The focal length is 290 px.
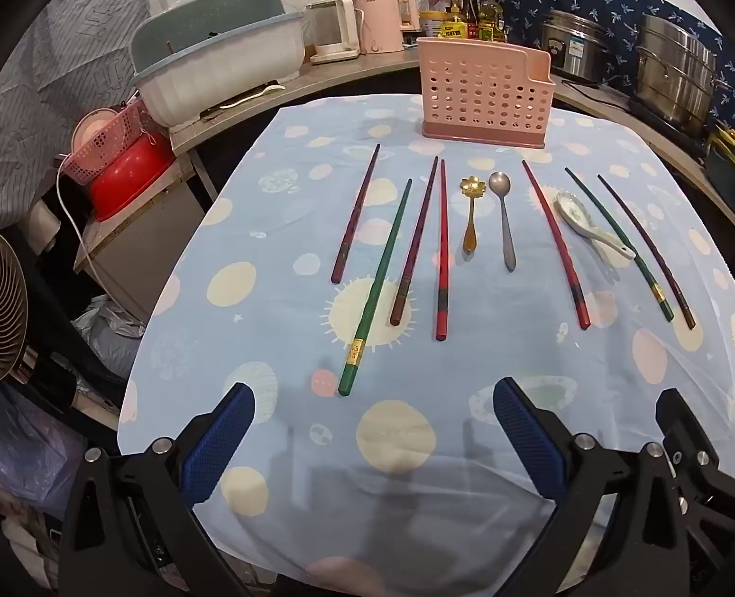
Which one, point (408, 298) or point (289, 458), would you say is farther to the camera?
point (408, 298)

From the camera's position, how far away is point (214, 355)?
210mm

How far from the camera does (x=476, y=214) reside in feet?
0.87

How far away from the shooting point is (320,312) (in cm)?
22.4

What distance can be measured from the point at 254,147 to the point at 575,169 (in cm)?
49.1

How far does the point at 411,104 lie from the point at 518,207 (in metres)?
0.32

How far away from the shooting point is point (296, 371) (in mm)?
197

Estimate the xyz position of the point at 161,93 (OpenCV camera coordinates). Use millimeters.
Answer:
(-418, -412, 363)

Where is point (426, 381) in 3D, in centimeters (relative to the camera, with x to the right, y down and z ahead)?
(3.8, 5.4, 18.2)

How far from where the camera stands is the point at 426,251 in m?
0.25

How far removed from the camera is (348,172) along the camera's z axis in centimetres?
33.0

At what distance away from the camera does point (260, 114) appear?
0.47m

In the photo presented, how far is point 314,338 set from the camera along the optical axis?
21.1cm

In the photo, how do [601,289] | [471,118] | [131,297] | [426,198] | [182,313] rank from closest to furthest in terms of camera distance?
[601,289] → [182,313] → [426,198] → [471,118] → [131,297]

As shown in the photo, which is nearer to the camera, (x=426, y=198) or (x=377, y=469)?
(x=377, y=469)

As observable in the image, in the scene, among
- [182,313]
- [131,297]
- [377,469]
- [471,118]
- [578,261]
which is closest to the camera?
[377,469]

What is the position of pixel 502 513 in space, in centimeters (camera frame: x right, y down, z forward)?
(7.9, 12.6, 12.3)

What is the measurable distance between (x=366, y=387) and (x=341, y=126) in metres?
0.40

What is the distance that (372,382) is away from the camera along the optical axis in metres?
0.19

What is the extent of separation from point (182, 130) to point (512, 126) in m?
0.64

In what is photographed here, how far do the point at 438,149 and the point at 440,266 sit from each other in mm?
205

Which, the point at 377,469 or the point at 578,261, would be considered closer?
the point at 377,469

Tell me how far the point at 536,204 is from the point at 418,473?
0.918 ft
